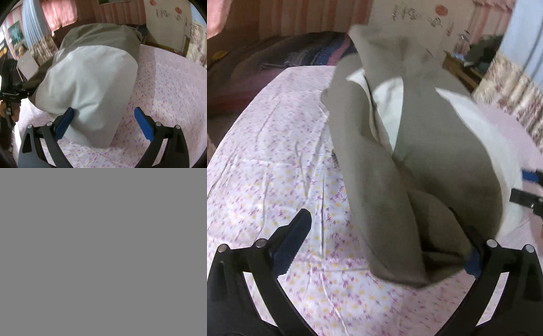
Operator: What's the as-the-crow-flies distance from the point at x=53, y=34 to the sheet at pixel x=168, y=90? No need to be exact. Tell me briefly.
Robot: Straight line: 279 cm.
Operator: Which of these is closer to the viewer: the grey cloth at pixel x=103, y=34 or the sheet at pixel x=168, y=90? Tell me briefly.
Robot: Should be the sheet.
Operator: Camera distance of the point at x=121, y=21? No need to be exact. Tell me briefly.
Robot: 231 cm or so.
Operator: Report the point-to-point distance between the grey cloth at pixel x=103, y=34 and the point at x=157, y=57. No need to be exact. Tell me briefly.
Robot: 22 cm
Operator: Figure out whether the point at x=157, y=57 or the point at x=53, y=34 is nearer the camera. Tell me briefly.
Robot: The point at x=157, y=57, by the look of it.
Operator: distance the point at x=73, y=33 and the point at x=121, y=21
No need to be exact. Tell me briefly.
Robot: About 320 cm, straight-line.
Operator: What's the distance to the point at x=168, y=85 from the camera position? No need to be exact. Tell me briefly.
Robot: Somewhere near 16 cm.
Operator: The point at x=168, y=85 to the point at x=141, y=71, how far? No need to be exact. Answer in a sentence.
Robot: It's about 9 cm.
